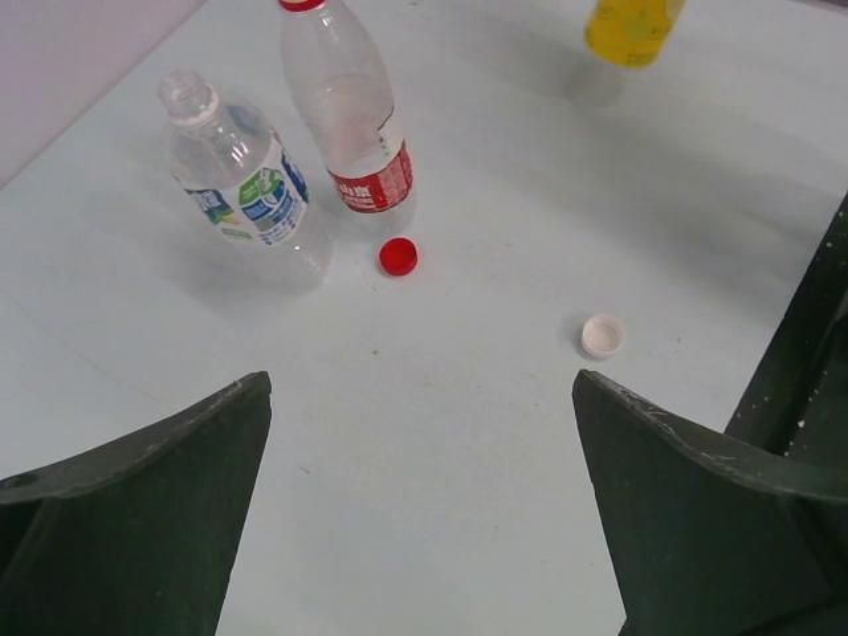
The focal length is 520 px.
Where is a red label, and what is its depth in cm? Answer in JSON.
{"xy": [375, 192], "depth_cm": 39.4}
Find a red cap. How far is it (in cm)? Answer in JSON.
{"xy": [399, 255], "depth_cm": 44.1}
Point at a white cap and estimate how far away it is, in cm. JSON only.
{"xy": [602, 338], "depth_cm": 39.6}
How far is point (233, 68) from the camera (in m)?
0.572
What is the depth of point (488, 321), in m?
0.417
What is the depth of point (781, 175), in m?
0.436
